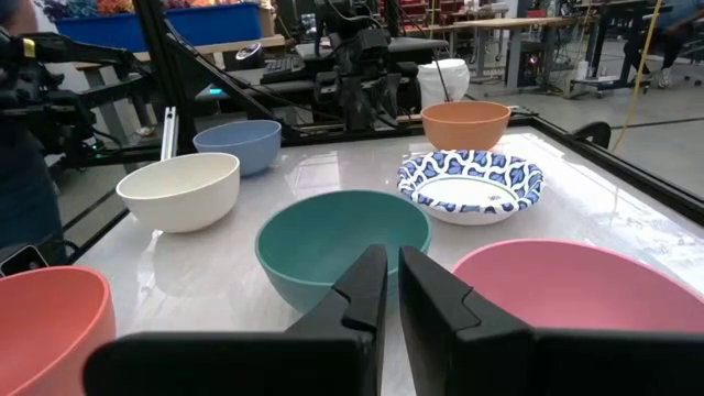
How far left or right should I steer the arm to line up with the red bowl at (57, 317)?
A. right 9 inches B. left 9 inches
B
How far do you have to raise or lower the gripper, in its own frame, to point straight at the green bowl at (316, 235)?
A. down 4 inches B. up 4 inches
A
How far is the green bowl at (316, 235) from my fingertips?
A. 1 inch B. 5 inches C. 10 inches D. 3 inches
C
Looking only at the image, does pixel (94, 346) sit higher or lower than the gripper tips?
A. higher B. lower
B
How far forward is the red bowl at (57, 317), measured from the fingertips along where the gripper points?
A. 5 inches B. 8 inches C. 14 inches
A
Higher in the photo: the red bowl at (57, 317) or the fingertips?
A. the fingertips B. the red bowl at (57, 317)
A
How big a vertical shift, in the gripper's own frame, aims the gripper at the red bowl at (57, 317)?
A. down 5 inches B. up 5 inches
A
